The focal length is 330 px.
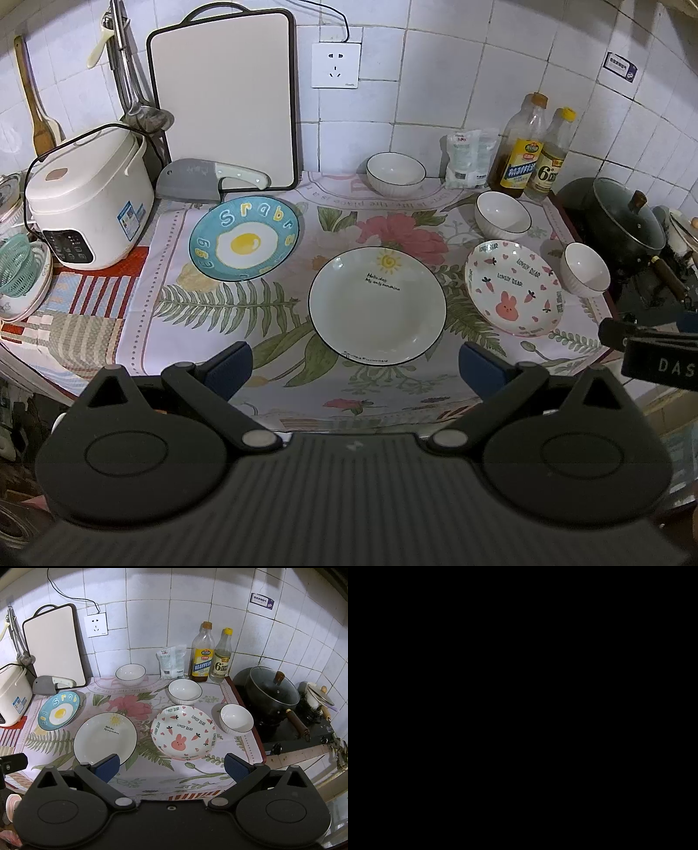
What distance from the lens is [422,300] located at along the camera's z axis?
1.682ft

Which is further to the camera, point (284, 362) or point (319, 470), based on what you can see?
point (284, 362)

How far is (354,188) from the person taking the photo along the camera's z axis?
2.184 feet

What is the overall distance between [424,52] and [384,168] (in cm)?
26.4

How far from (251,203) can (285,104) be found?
0.665ft

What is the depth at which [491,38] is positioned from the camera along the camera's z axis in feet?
1.423

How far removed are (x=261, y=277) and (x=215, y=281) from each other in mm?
81

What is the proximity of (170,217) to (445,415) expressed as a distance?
0.624 meters

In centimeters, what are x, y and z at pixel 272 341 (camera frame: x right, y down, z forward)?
(-12.3, 10.1, 47.3)

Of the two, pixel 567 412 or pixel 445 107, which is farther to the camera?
pixel 445 107

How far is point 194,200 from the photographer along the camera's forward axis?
0.615 meters

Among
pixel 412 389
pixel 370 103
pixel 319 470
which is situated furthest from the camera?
pixel 370 103

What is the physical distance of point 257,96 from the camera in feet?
1.635

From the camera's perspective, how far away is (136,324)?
46.0cm

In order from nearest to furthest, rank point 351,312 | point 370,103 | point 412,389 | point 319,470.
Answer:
point 319,470, point 412,389, point 351,312, point 370,103

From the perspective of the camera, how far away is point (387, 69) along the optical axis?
1.651 ft

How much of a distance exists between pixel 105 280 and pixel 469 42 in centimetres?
81.7

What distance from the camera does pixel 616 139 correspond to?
1.923ft

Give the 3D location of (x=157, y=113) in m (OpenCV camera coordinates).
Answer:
(-0.372, -0.305, 0.477)

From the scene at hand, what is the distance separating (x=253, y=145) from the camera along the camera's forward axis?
57.3cm

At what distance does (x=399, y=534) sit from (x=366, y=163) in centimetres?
70.7

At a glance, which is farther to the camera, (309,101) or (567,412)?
(309,101)

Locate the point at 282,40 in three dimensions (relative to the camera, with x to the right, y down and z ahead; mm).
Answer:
(-118, -387, 424)
